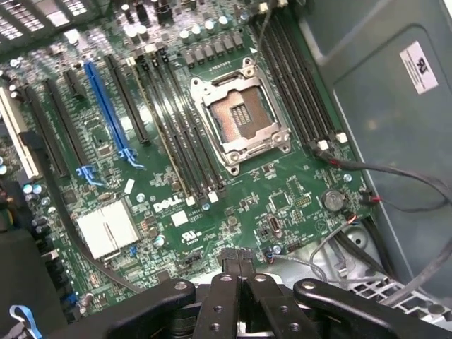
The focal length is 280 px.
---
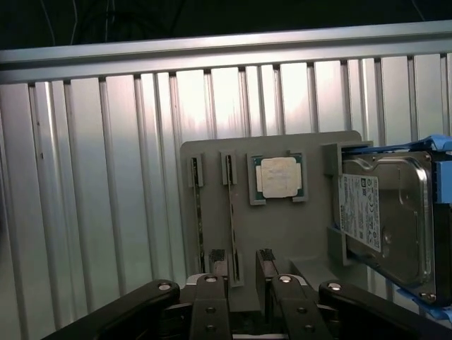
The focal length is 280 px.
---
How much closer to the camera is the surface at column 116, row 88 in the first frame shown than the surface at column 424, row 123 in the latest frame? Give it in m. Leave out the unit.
0.058
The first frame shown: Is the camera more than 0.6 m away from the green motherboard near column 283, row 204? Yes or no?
No
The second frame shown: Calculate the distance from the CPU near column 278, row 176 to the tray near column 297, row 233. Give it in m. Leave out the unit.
0.071
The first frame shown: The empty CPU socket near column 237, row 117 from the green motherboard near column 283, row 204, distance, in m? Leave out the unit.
0.098
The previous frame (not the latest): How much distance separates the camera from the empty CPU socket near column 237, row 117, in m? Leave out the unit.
0.273
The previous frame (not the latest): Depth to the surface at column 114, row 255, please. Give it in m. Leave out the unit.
0.262
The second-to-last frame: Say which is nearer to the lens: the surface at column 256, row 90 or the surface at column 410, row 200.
surface at column 410, row 200
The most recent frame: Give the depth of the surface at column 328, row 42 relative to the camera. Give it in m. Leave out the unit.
0.320
